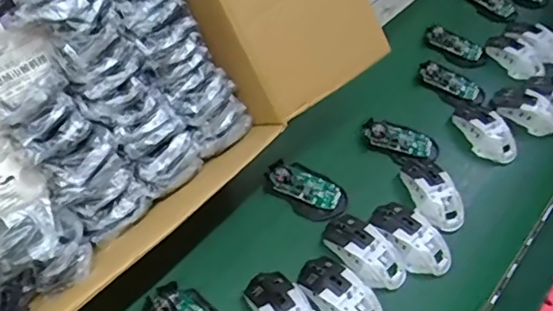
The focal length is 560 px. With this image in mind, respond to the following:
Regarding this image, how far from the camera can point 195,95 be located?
0.632 m

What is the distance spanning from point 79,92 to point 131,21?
0.092 metres

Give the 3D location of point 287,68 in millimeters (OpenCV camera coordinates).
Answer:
(16, -122, 785)

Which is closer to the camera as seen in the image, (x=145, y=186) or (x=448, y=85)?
(x=145, y=186)

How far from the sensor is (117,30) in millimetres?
568

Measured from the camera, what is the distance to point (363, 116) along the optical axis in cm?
85.6

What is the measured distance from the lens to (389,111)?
859 mm

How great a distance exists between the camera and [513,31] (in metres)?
1.007

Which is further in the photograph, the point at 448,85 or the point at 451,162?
the point at 448,85

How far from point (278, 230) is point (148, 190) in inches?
8.17

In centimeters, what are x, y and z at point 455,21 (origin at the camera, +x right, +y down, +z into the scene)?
(32.5, -24.3, 101.5)

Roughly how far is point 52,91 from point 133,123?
8.7 centimetres

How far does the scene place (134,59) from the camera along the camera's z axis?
58.7 cm

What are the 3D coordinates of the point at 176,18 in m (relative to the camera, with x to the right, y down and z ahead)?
(-0.110, -0.149, 0.614)

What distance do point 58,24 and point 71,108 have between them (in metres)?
0.081

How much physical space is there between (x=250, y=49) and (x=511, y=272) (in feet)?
1.519

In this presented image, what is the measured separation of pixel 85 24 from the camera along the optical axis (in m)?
0.544

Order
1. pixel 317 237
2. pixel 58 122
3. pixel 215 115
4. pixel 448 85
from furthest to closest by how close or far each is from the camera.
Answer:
pixel 448 85 → pixel 317 237 → pixel 215 115 → pixel 58 122

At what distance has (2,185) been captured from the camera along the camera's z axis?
557 millimetres

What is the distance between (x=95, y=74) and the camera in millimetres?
568

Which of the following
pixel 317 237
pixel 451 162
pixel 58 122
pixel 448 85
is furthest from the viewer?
pixel 448 85

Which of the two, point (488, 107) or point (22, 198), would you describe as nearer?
point (22, 198)

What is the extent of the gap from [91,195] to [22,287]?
0.106 metres
